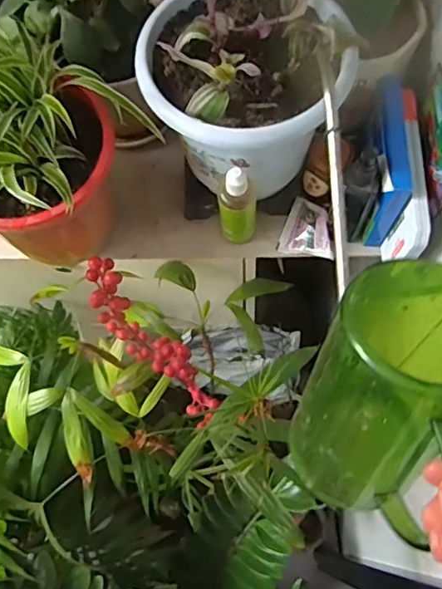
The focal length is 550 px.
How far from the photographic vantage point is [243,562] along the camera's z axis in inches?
33.48

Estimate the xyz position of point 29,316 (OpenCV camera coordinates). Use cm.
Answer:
(-32.1, 3.8, 91.3)

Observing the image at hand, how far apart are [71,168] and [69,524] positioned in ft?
1.817

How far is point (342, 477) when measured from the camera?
1.164 feet

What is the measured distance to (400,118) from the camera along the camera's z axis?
0.540 metres

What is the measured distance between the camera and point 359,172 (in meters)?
0.512

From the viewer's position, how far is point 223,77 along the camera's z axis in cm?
44.0

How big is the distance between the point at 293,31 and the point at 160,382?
47.7 cm

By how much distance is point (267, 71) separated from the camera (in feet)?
1.630

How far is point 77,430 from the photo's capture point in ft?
1.840

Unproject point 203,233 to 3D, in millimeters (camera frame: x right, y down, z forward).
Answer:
(-19, -69, 622)

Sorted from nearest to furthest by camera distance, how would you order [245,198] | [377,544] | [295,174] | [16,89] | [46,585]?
[16,89] → [245,198] → [295,174] → [46,585] → [377,544]

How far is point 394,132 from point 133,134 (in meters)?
0.286

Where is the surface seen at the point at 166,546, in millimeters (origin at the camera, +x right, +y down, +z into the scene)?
(-85, 392, 834)

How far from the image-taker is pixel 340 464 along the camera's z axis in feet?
1.155

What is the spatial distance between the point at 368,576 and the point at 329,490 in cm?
80.9

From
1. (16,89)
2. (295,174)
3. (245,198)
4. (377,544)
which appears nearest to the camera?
(16,89)

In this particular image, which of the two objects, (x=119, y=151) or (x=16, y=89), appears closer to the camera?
(x=16, y=89)

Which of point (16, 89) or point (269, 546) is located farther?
point (269, 546)

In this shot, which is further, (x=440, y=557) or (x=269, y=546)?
(x=269, y=546)

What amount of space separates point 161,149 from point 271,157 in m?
0.161

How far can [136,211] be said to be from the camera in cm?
62.5

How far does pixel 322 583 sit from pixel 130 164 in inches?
41.15
